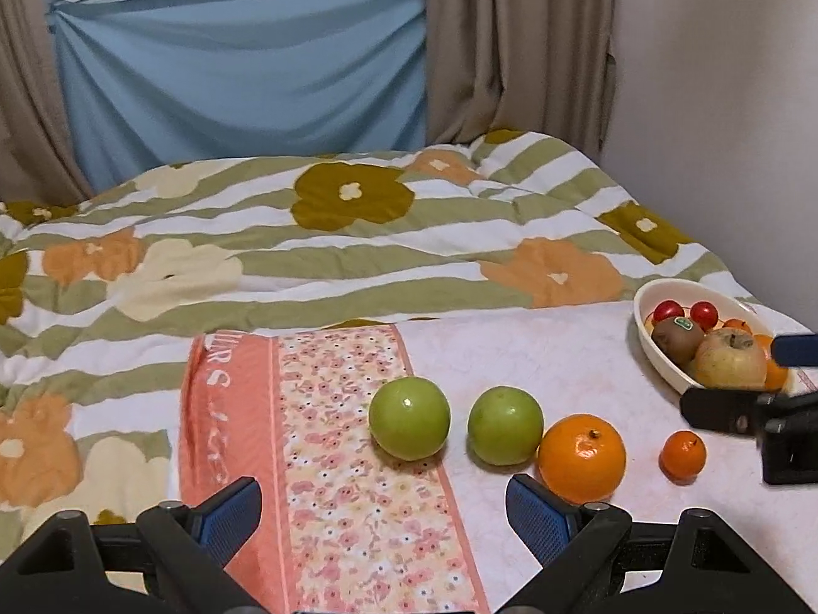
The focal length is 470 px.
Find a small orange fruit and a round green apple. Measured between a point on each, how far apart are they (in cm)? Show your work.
Small orange fruit: pixel (582, 455), depth ≈ 27.2 cm
Round green apple: pixel (411, 412), depth ≈ 30.0 cm
Difference in the image plane ≈ 10.9 cm
Depth difference = 30.0 − 27.2 = 2.8 cm
Straight-line distance = √(difference in the image plane² + depth difference²) = √(10.9² + 2.8²) = 11.3 cm
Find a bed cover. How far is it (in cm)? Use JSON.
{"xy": [65, 318], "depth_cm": 73.0}
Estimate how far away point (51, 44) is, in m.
0.813
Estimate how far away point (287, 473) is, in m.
0.313
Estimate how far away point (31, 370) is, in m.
0.648
